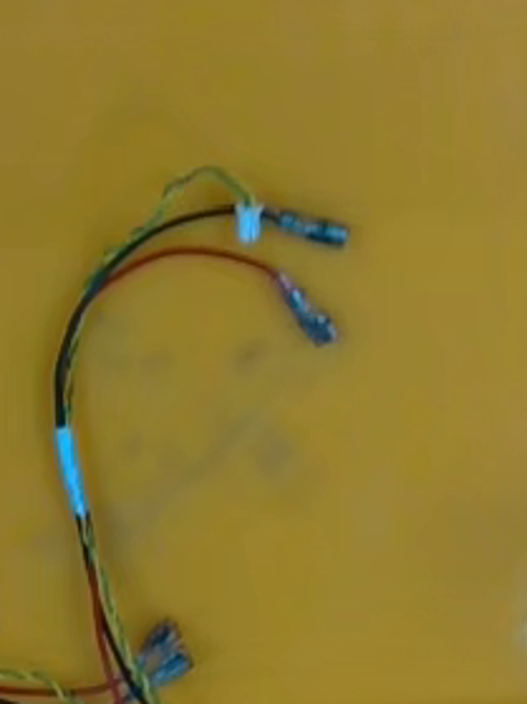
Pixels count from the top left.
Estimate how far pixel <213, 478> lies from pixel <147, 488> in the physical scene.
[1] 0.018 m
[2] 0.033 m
[1] 0.018 m
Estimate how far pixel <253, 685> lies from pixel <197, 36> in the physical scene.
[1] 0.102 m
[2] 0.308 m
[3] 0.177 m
[3] 0.177 m
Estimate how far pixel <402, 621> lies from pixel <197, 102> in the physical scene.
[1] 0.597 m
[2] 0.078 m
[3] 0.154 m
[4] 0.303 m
[3] 0.154 m
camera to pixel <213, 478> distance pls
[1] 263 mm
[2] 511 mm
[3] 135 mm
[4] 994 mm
[1] 263 mm
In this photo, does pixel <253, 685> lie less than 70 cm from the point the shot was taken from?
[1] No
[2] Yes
[2] Yes
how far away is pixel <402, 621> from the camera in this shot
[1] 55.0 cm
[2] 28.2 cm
[2] 28.2 cm
